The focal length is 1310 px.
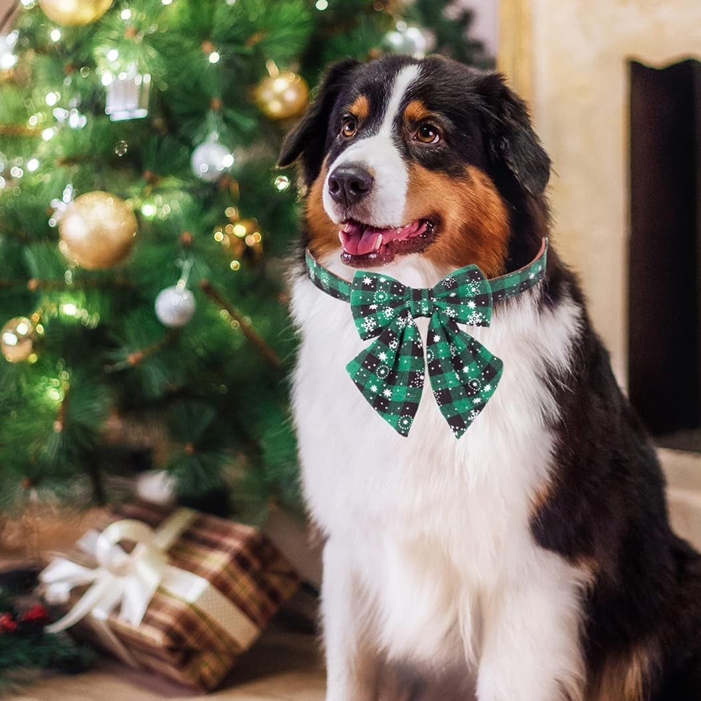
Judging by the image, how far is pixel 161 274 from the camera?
2.51 metres

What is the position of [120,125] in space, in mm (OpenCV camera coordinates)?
(-446, -437, 2576)

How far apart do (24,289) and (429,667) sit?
1273 millimetres

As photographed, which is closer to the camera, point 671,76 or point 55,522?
point 671,76

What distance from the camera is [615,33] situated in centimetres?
282

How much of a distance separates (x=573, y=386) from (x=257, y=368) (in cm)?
98

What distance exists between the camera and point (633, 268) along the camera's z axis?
113 inches

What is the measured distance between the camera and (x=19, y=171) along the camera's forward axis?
2.78 metres

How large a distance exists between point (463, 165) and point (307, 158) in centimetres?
29

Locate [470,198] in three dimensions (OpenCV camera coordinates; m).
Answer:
(0.16, -0.20, 1.76)

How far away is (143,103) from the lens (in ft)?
8.07

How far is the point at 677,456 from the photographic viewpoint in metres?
2.85

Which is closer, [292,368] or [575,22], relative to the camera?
[292,368]

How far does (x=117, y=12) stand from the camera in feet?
8.44

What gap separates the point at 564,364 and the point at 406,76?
1.48ft

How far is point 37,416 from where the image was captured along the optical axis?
2.65 m

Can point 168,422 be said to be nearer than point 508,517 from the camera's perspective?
No

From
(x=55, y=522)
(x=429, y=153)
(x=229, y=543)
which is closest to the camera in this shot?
(x=429, y=153)

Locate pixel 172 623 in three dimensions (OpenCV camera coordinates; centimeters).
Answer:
(-31, 48, 231)

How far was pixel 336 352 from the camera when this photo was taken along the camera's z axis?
1854 millimetres

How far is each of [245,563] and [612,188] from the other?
1153mm

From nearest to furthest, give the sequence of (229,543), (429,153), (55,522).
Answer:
1. (429,153)
2. (229,543)
3. (55,522)

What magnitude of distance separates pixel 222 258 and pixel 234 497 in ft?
1.77
